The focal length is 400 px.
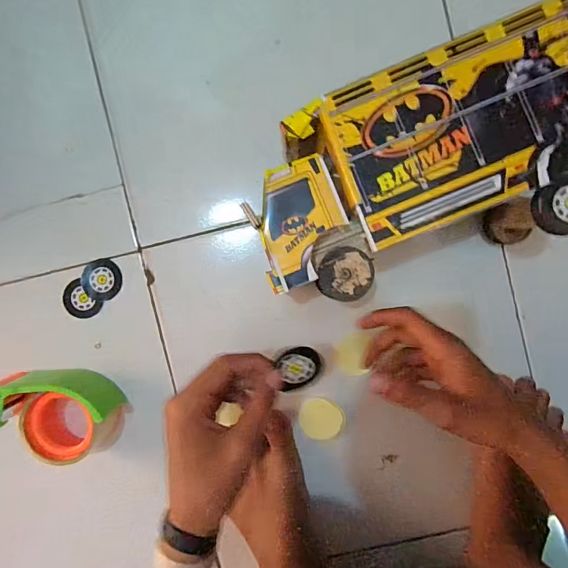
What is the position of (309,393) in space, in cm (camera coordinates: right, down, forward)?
(3.0, 12.7, 46.3)

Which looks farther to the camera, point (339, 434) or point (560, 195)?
point (339, 434)

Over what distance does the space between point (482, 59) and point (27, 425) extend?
21.76 inches

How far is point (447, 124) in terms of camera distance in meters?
0.316

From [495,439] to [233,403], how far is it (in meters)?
0.230

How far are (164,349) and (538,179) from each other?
0.405 metres

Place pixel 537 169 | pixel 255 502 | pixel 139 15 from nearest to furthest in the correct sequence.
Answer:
pixel 537 169, pixel 255 502, pixel 139 15

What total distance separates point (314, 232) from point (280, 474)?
10.11 inches

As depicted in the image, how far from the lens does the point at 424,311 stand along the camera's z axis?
0.452 meters

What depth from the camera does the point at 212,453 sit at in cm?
29.2

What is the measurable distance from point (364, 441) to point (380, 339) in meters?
0.150

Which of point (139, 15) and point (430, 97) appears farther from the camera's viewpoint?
point (139, 15)

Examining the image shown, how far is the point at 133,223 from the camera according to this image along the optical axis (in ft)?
1.517

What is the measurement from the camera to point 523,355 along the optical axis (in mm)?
446

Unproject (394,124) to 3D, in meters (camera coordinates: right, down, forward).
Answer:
(0.089, -0.128, 0.319)

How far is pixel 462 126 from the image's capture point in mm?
316

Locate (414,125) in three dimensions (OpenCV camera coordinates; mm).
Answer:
(105, -127, 319)

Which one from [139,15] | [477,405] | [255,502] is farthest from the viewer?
[139,15]

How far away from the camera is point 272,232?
1.123ft

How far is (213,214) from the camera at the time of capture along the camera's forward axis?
1.712 ft

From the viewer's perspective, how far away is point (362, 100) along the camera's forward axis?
1.053 ft

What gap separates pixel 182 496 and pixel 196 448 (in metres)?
0.034

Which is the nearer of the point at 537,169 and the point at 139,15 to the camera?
the point at 537,169
